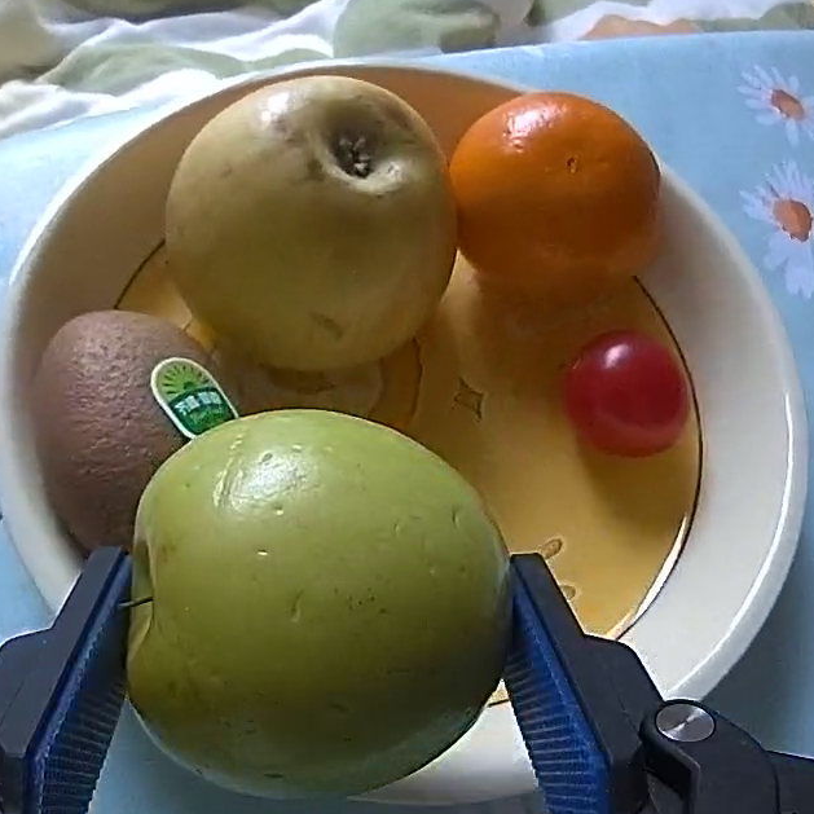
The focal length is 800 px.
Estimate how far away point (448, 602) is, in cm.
9.1
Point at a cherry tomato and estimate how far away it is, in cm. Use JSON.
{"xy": [624, 394], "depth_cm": 18.1}
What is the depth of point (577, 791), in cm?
7.4
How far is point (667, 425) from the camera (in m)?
0.181
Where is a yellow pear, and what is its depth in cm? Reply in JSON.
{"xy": [312, 218], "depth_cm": 16.1}
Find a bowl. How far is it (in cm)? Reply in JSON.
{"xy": [753, 375], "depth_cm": 18.8}
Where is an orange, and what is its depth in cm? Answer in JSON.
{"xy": [553, 193], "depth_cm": 18.4}
